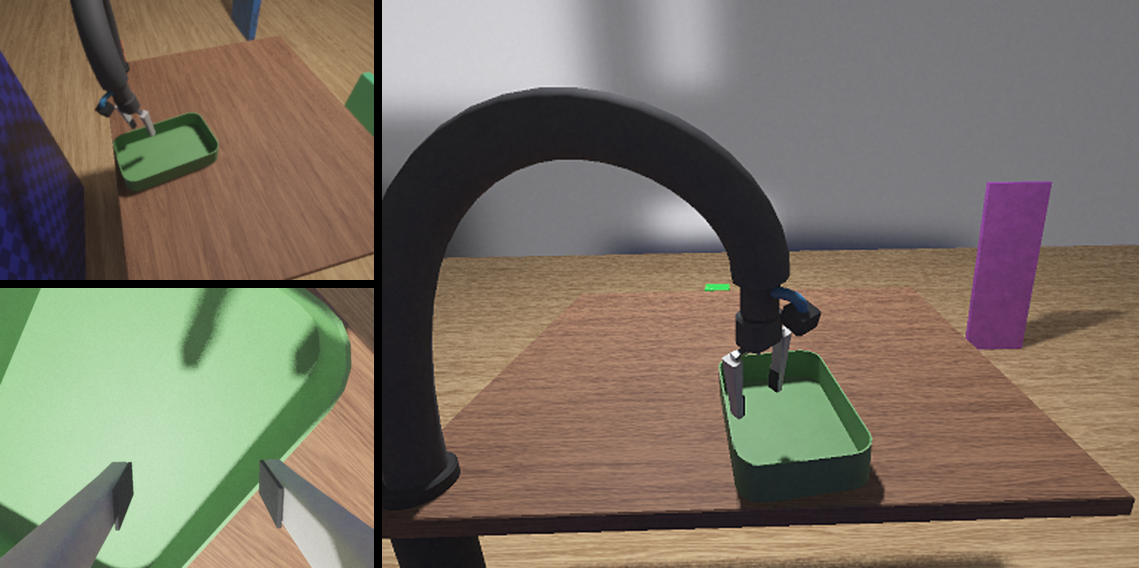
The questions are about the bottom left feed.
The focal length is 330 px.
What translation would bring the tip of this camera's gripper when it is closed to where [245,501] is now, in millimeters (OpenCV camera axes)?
(30, 19, 34)

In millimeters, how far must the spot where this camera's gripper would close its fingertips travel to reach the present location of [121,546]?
162

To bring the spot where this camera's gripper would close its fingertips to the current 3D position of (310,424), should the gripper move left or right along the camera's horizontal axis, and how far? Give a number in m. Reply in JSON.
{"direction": "right", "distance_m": 0.061}

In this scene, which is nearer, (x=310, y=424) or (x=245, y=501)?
(x=310, y=424)

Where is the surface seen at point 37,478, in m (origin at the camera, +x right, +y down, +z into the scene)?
(-0.123, 0.042, 0.274)

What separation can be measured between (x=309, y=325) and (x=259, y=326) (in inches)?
1.17

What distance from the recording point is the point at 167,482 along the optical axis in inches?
10.27

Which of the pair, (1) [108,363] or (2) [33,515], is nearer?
(1) [108,363]

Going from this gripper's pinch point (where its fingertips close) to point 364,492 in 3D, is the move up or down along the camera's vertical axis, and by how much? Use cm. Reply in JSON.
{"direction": "down", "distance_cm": 2.4}

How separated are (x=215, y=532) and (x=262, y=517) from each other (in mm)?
71

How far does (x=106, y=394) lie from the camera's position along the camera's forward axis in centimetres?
23.9

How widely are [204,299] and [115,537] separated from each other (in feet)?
0.674

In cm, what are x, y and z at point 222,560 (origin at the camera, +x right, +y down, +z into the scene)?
(3.0, 11.4, 28.7)

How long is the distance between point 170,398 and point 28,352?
10.4 cm

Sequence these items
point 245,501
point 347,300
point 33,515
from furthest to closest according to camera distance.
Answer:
point 347,300, point 33,515, point 245,501

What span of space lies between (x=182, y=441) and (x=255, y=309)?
0.103m

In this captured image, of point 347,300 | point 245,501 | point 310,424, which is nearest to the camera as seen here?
point 310,424

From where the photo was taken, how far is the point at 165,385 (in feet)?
0.759

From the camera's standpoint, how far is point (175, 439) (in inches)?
9.67

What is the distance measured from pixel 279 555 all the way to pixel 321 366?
162 millimetres

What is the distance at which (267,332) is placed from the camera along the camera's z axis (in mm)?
210

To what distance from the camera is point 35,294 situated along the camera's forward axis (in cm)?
21.5

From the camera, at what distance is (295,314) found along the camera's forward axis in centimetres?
20.5

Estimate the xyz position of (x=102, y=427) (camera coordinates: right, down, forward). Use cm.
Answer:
(-6.3, 0.0, 24.9)

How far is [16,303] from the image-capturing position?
0.201m

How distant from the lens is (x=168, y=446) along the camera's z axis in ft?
0.817
